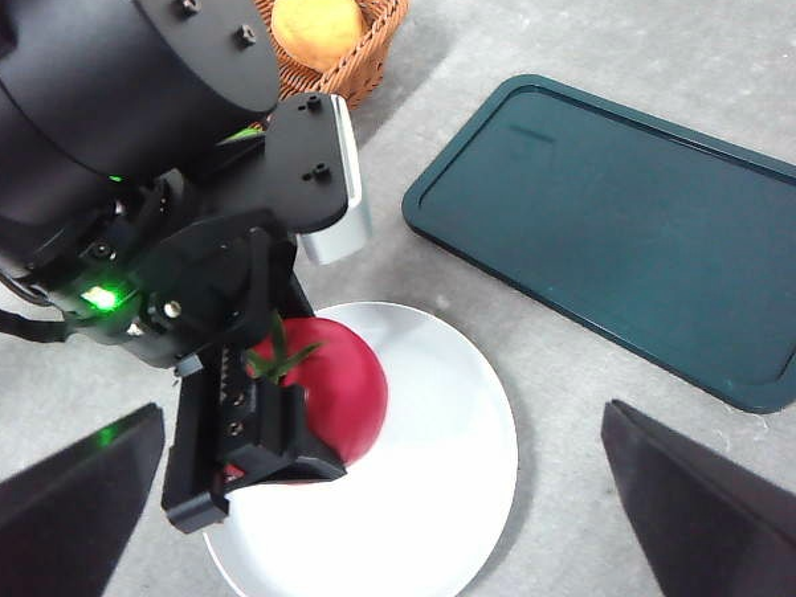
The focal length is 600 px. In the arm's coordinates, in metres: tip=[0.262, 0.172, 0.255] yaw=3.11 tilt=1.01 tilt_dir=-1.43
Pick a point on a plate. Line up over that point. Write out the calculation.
Plate: at (452, 493)
Going straight down, the gripper lands at: (496, 588)
Offset right in the image ≈ -0.017 m
Offset up in the image ≈ 0.044 m
Image right, in the arm's axes = (cos(yaw), sin(yaw)) = (cos(3.11), sin(3.11)) = (-1.000, 0.032)
Image up, in the arm's axes = (-sin(yaw), cos(yaw)) = (-0.032, -1.000)
Move = offset right · image right + offset up · image up = -0.017 · (-1.000, 0.032) + 0.044 · (-0.032, -1.000) = (0.016, -0.045) m
New position = tip + move = (0.262, 0.172) + (0.016, -0.045) = (0.278, 0.127) m
Length of the move = √(0.016² + (-0.045)²) = 0.048 m
Lined up before moving (within 0.02 m)? 0.048 ≥ 0.02, so no
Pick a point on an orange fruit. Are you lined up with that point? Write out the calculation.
Orange fruit: at (317, 24)
Going straight down, the gripper lands at: (496, 588)
Offset right in the image ≈ -0.088 m
Offset up in the image ≈ 0.377 m
Image right, in the arm's axes = (cos(yaw), sin(yaw)) = (cos(3.11), sin(3.11)) = (-1.000, 0.032)
Image up, in the arm's axes = (-sin(yaw), cos(yaw)) = (-0.032, -1.000)
Move = offset right · image right + offset up · image up = -0.088 · (-1.000, 0.032) + 0.377 · (-0.032, -1.000) = (0.076, -0.380) m
New position = tip + move = (0.262, 0.172) + (0.076, -0.380) = (0.338, -0.208) m
Length of the move = √(0.076² + (-0.380)²) = 0.388 m
Lined up (within 0.02 m)? 0.388 ≥ 0.02, so no
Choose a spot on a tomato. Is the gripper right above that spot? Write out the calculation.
Tomato: at (339, 385)
Going straight down, the gripper lands at: (496, 588)
Offset right in the image ≈ -0.042 m
Offset up in the image ≈ 0.053 m
Image right, in the arm's axes = (cos(yaw), sin(yaw)) = (cos(3.11), sin(3.11)) = (-1.000, 0.032)
Image up, in the arm's axes = (-sin(yaw), cos(yaw)) = (-0.032, -1.000)
Move = offset right · image right + offset up · image up = -0.042 · (-1.000, 0.032) + 0.053 · (-0.032, -1.000) = (0.040, -0.054) m
New position = tip + move = (0.262, 0.172) + (0.040, -0.054) = (0.302, 0.118) m
Length of the move = √(0.040² + (-0.054)²) = 0.067 m
Lined up (within 0.02 m)? 0.067 ≥ 0.02, so no
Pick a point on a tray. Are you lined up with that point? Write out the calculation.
Tray: at (611, 227)
Going straight down, the gripper lands at: (496, 588)
Offset right in the image ≈ 0.098 m
Offset up in the image ≈ 0.205 m
Image right, in the arm's axes = (cos(yaw), sin(yaw)) = (cos(3.11), sin(3.11)) = (-1.000, 0.032)
Image up, in the arm's axes = (-sin(yaw), cos(yaw)) = (-0.032, -1.000)
Move = offset right · image right + offset up · image up = 0.098 · (-1.000, 0.032) + 0.205 · (-0.032, -1.000) = (-0.105, -0.202) m
New position = tip + move = (0.262, 0.172) + (-0.105, -0.202) = (0.157, -0.030) m
Length of the move = √((-0.105)² + (-0.202)²) = 0.228 m
Lined up (within 0.02 m)? 0.228 ≥ 0.02, so no
